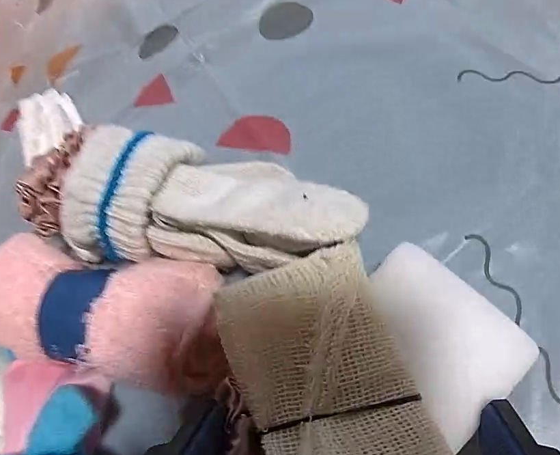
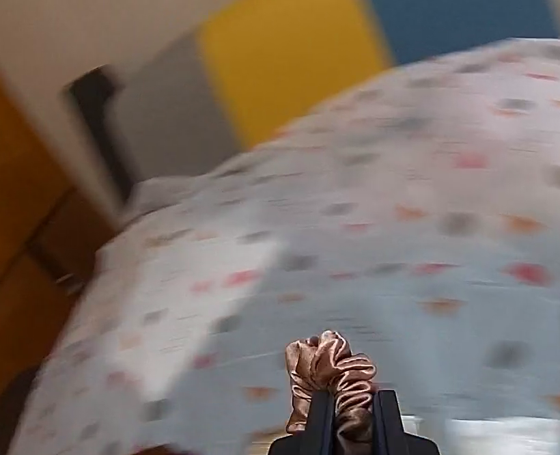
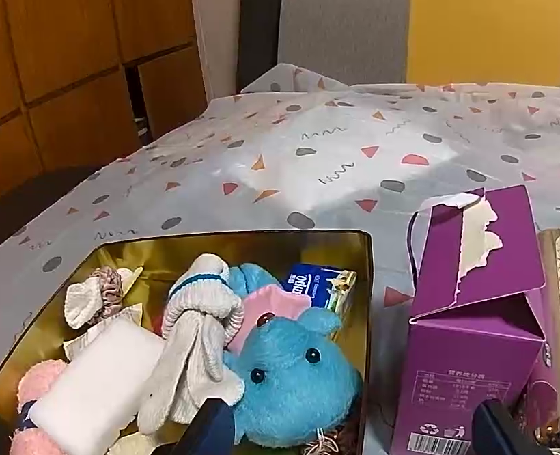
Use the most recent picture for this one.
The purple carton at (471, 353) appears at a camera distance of 0.155 m.
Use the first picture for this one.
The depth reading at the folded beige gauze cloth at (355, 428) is 0.088 m.
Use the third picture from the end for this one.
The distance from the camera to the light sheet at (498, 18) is 0.175 m.
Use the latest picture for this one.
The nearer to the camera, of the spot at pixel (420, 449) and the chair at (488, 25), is the spot at pixel (420, 449).
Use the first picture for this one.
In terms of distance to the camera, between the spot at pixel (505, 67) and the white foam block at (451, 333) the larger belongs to the spot at pixel (505, 67).
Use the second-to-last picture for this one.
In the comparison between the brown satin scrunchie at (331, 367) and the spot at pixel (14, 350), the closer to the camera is the brown satin scrunchie at (331, 367).
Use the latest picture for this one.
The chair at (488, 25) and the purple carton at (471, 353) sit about 0.922 m from each other.
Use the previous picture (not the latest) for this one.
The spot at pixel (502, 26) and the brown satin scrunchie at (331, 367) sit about 0.824 m from each other.
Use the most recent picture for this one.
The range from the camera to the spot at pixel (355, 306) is 0.334 m.
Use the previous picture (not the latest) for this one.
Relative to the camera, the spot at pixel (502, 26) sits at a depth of 0.677 m.
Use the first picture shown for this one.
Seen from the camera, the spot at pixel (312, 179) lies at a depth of 0.170 m.
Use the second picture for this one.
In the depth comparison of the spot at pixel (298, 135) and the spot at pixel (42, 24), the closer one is the spot at pixel (298, 135).
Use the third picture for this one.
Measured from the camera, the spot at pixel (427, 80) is 0.921 m away.
